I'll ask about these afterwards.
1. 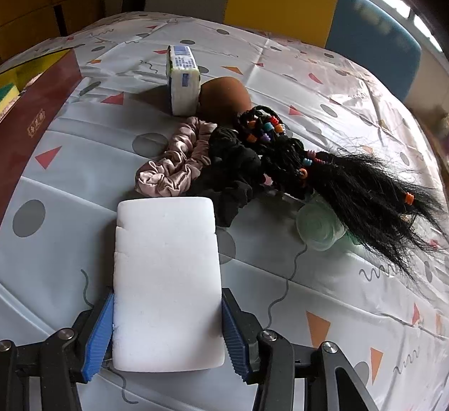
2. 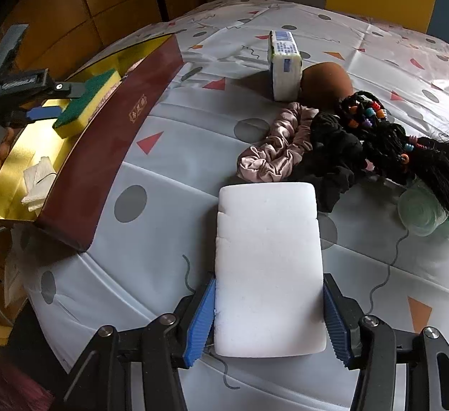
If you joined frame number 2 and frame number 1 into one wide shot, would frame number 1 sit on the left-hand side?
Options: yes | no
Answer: no
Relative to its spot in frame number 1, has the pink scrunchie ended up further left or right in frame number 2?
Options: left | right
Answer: right
